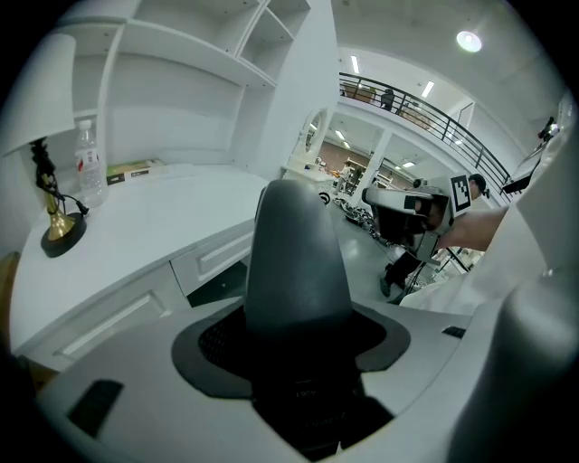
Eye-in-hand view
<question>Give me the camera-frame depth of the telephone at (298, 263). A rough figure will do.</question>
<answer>I'd estimate 0.1 meters.</answer>
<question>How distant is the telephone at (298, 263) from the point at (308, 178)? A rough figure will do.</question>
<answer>1.4 meters</answer>
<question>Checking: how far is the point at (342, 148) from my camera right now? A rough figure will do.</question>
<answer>Close to 4.6 meters.</answer>
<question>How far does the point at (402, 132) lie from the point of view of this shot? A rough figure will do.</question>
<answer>The point at (402, 132) sits about 2.6 meters away.</answer>
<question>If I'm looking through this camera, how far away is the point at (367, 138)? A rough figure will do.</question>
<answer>The camera is 3.9 meters from the point at (367, 138).</answer>
